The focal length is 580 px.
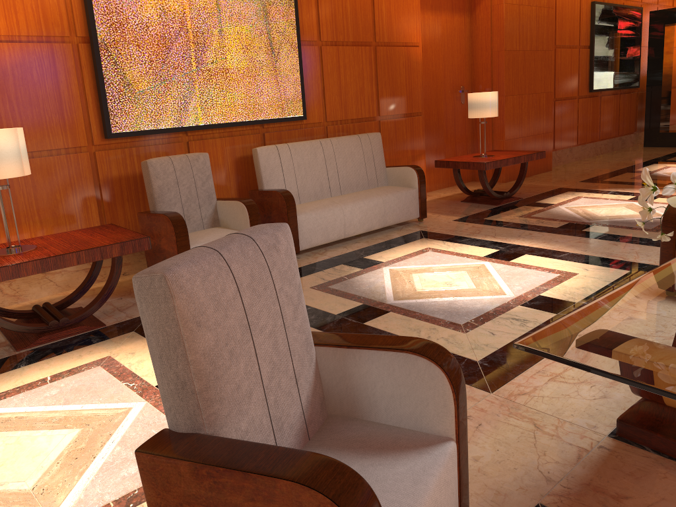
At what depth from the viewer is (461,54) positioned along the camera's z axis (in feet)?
26.4

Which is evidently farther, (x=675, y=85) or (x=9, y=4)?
(x=675, y=85)

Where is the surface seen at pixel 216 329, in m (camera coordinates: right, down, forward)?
(-0.29, 0.23, 1.37)

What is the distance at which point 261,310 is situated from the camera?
1.52 metres

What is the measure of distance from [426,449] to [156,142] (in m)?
3.94

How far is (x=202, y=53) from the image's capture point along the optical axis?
16.3 feet

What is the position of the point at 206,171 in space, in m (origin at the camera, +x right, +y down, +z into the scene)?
(-1.05, -0.47, 4.68)

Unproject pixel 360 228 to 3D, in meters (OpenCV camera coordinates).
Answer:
(0.21, -0.01, 5.46)

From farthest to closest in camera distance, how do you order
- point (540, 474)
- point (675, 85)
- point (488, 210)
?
point (675, 85)
point (488, 210)
point (540, 474)

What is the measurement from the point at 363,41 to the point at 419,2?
3.50 feet

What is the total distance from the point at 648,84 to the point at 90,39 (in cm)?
1030

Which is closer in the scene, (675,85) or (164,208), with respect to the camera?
(164,208)

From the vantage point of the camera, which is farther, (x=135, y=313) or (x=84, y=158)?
(x=84, y=158)

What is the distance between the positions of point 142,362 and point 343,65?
4004mm

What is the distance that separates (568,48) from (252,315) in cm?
929

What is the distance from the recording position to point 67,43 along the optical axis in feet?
14.1

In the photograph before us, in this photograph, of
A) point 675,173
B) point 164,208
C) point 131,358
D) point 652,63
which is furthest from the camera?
point 652,63

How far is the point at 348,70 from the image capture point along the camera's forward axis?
617 centimetres

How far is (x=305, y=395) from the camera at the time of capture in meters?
1.66

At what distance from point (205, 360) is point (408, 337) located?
2.16ft

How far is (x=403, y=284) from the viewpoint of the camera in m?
4.14

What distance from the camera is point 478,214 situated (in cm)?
628

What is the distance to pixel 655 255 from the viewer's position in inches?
173
